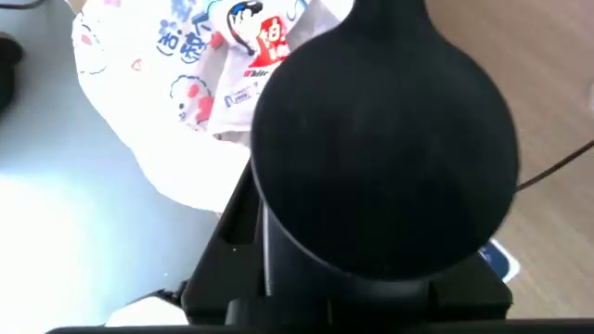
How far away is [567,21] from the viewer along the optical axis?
1.100 ft

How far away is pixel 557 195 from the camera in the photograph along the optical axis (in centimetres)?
29.5

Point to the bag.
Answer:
(138,111)

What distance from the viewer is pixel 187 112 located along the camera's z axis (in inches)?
14.49

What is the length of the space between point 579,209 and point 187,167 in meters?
0.370

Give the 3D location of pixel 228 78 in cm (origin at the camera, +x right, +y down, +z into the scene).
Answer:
(-7.2, -10.0, 34.4)

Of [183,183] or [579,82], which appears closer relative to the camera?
[183,183]

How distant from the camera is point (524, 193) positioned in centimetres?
30.0

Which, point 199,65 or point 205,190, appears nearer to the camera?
point 205,190

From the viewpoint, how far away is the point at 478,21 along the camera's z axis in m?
0.350

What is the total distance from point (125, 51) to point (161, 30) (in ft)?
0.171

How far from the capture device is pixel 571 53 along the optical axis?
1.070 ft

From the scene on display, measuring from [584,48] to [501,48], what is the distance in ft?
0.271

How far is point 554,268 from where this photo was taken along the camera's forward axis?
28.1cm

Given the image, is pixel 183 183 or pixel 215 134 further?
pixel 215 134

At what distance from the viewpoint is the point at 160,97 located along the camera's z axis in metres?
0.336

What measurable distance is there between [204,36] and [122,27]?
91 mm

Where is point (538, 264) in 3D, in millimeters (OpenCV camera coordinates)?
(236, 94, 284)
